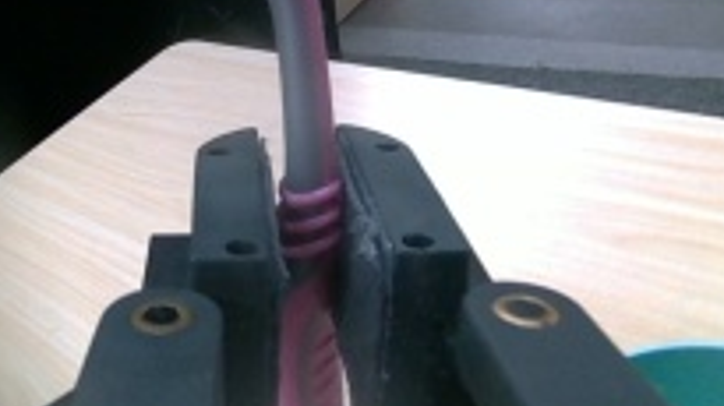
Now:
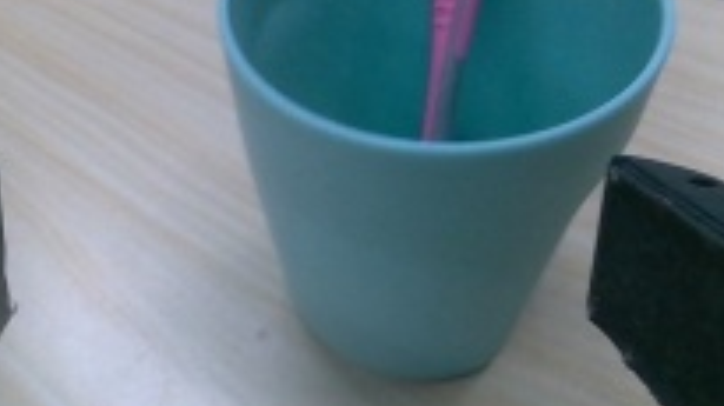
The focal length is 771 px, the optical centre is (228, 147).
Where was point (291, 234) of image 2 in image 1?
out of view
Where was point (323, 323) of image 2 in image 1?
out of view
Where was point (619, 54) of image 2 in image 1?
out of view
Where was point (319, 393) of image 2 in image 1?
out of view
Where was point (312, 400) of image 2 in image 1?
out of view
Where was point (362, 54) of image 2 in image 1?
out of view
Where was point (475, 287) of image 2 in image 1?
out of view
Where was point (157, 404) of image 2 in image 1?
out of view
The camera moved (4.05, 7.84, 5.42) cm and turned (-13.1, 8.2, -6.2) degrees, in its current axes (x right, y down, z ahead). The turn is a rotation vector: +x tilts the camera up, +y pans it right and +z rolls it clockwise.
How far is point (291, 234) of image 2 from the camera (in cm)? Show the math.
Match in image 1: out of view, so can't triangulate
Depth by eye: about 17.3 cm
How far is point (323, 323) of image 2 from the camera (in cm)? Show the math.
Match in image 1: out of view, so can't triangulate
Depth by eye: about 19.8 cm
